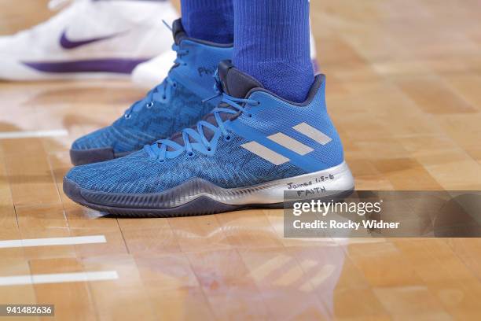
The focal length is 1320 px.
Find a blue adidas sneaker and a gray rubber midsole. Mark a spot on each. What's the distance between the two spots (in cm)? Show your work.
Blue adidas sneaker: at (224, 158), depth ≈ 147.2 cm
Gray rubber midsole: at (229, 195), depth ≈ 148.0 cm
Gap in the image plane ≈ 4.2 cm
Depth gap = 148.0 - 147.2 = 0.8 cm
Total distance = √(gap in the image plane² + depth gap²) = √(4.2² + 0.8²) = 4.3 cm
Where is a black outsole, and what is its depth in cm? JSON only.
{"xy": [174, 211], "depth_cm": 147.0}
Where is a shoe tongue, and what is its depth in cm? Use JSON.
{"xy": [230, 88], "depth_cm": 147.0}
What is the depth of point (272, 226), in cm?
145.2
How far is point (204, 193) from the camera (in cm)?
147.2
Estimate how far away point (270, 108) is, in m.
1.451
